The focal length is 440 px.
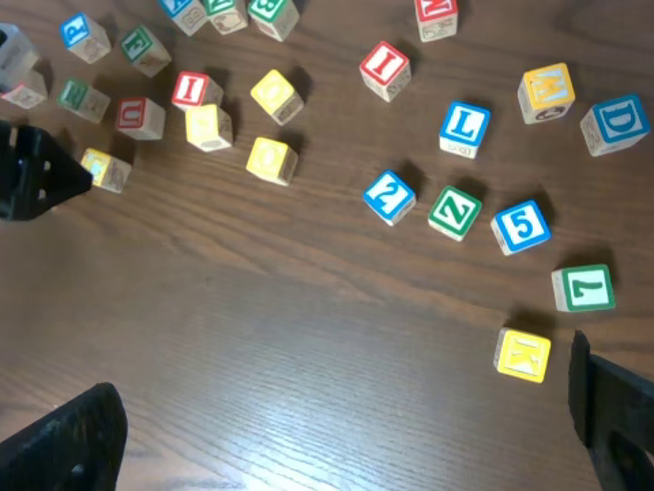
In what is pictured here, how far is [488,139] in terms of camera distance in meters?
0.354

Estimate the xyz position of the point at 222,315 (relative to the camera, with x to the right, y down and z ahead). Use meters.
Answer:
(-0.092, 0.062, 0.395)

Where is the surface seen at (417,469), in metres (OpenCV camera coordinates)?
(0.070, 0.173, 0.340)

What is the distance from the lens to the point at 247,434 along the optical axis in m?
0.377

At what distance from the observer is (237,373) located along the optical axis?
0.386 meters

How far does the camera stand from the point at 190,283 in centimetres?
40.7

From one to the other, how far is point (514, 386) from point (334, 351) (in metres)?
0.141

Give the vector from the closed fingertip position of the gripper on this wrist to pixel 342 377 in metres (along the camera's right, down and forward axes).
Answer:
(0.012, 0.073, 0.268)

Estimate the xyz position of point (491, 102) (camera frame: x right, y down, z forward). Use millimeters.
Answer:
(134, -116, 357)

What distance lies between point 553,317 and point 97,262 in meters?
0.411

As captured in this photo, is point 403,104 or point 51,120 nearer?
point 403,104

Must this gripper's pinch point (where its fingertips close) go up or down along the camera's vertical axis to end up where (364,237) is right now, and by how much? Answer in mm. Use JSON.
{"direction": "up", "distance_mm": 41}

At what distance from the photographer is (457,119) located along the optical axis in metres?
0.332

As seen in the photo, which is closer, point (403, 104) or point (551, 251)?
point (551, 251)

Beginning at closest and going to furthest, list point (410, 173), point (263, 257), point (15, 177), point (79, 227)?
point (15, 177) → point (410, 173) → point (263, 257) → point (79, 227)

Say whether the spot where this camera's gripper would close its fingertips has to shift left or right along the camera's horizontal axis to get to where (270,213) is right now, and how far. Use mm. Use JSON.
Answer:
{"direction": "left", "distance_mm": 51}

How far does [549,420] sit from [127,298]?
37.6 cm

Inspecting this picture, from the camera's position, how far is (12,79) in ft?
1.015

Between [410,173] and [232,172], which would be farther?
[232,172]

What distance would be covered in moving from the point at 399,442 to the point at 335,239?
0.558 feet

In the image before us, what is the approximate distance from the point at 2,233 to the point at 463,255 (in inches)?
18.48

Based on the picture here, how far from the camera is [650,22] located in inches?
13.17

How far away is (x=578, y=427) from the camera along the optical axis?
0.092m

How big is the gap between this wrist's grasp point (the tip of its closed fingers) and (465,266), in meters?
0.276

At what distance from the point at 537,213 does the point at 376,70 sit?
0.166 metres

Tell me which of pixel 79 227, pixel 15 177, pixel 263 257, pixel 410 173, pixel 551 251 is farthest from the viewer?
pixel 79 227

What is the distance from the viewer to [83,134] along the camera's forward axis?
0.456m
